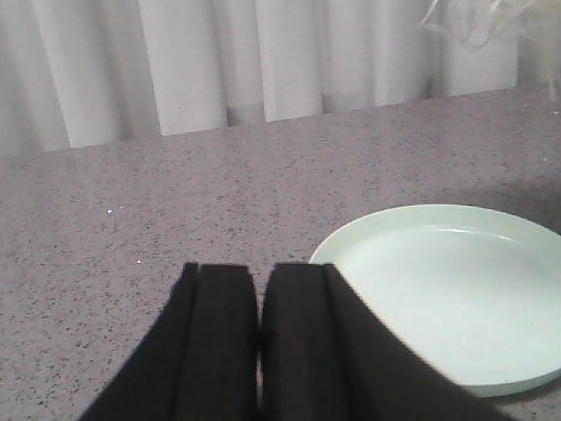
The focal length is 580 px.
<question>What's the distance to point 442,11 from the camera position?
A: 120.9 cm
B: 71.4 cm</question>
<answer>B</answer>
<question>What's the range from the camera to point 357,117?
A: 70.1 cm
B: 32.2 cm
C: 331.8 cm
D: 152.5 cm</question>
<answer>A</answer>
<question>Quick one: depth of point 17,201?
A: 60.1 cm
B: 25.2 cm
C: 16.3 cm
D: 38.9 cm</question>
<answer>A</answer>
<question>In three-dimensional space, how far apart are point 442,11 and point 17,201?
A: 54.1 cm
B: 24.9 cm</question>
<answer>A</answer>
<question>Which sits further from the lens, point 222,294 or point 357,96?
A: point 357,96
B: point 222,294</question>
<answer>A</answer>
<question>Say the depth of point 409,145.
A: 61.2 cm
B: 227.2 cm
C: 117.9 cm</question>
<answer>A</answer>
